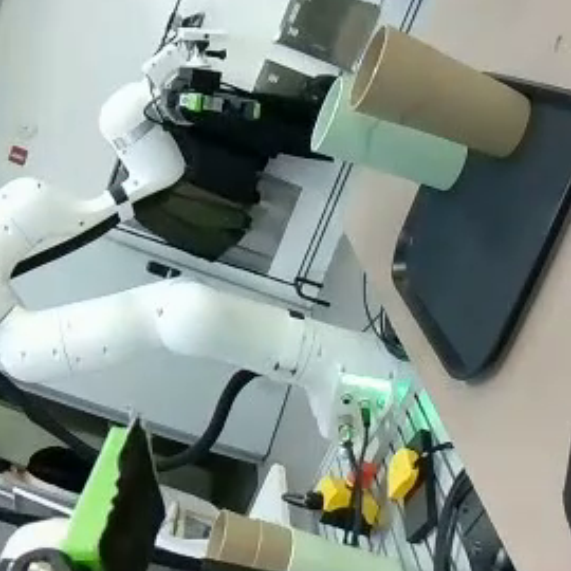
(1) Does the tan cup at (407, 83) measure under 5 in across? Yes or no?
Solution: yes
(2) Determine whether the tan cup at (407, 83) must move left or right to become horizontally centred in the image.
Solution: left
